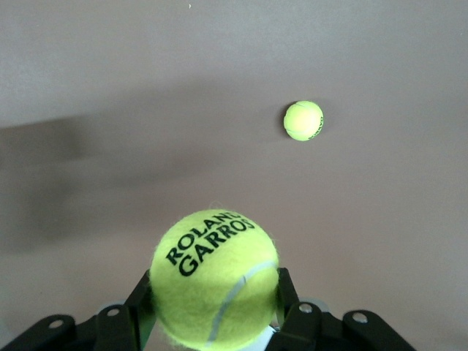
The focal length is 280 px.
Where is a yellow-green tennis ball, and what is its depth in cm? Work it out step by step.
Location: (304, 115)
Edges: (303, 101), (303, 140)
Span in the image = 140 − 101 = 39 px
Physical span ≈ 6.6 cm
Distance from the camera = focal length × physical span ÷ span in the image = 280 × 6.6 ÷ 39 = 47.4 cm
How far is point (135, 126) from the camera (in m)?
0.519
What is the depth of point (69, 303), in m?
0.686
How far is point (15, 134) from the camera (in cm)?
51.9
